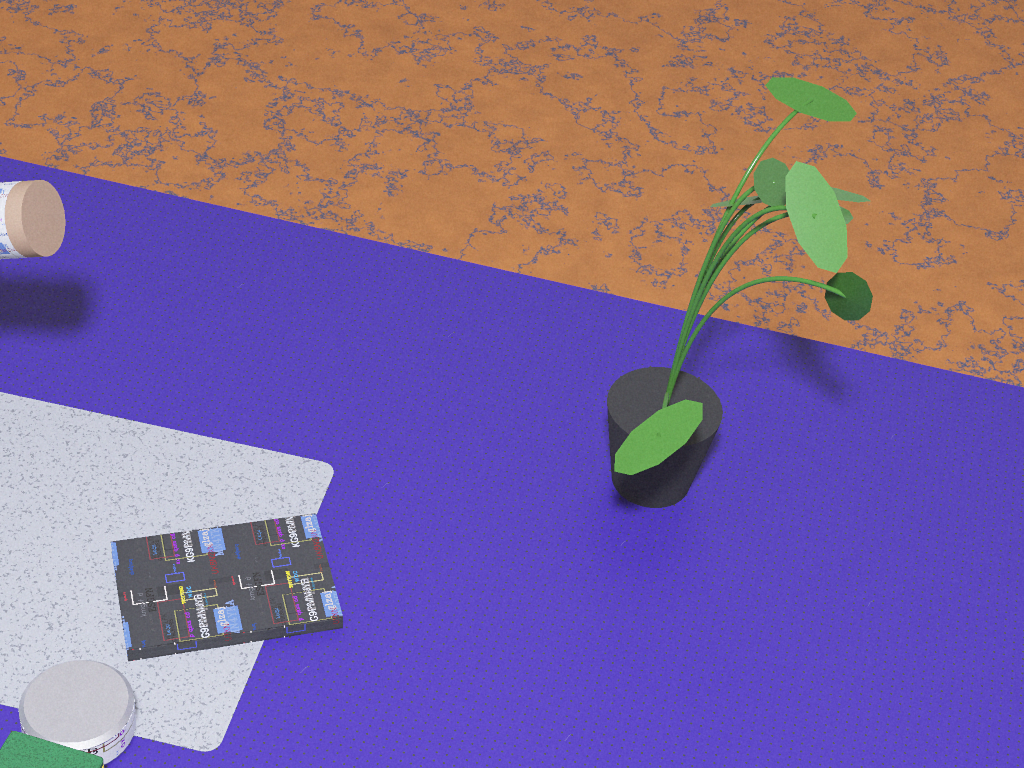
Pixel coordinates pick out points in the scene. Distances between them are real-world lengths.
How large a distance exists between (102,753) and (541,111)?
238.9cm

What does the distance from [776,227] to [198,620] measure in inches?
82.14

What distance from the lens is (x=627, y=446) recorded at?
1450mm

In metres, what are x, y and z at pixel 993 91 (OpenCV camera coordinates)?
(1.006, -0.611, 3.754)

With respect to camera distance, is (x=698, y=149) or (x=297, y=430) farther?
(x=698, y=149)

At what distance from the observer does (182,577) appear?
58.23 inches

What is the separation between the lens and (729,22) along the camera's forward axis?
3.870m

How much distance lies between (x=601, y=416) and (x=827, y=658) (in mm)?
329

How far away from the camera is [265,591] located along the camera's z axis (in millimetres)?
1476

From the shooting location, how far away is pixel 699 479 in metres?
1.635

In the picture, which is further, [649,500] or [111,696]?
[649,500]

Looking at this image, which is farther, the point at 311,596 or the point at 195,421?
the point at 195,421

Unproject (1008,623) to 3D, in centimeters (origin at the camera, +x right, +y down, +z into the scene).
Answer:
(42.5, 20.5, 153.8)

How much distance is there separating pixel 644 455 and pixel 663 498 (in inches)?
6.28

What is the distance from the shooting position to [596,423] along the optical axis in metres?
1.679

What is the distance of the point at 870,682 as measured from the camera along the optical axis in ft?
4.845

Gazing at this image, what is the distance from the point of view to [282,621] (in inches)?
57.24
